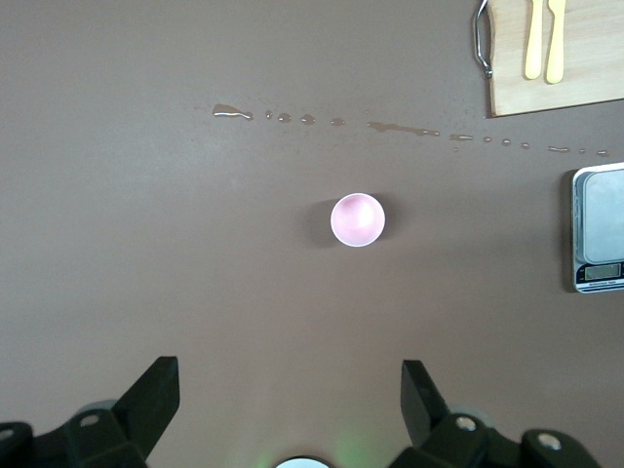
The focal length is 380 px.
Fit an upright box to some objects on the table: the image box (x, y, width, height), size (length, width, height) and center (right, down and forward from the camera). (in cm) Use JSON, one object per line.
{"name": "pink cup", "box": [331, 193, 54, 54], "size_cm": [7.6, 7.2, 6.3], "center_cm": [7.0, -2.5, 58.8]}

